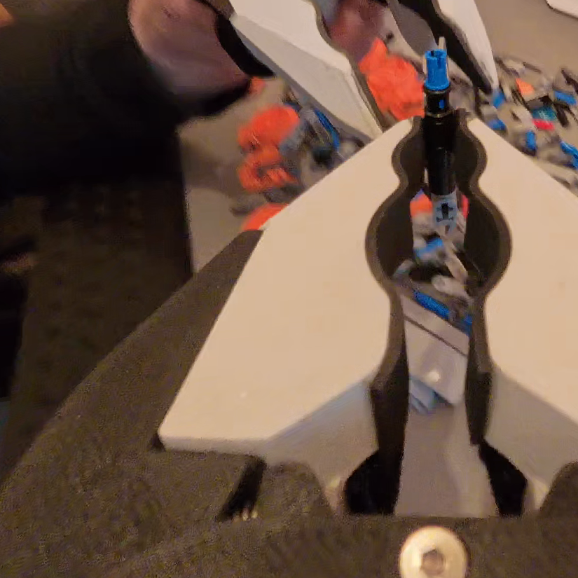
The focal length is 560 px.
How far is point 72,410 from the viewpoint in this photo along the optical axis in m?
0.079

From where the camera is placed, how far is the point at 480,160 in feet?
0.344

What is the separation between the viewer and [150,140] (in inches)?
16.17

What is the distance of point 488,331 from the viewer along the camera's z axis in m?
0.075

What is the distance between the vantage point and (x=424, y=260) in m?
0.299

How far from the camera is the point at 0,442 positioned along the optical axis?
14.34 inches

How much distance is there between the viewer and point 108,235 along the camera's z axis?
411 millimetres

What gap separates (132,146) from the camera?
0.413 meters
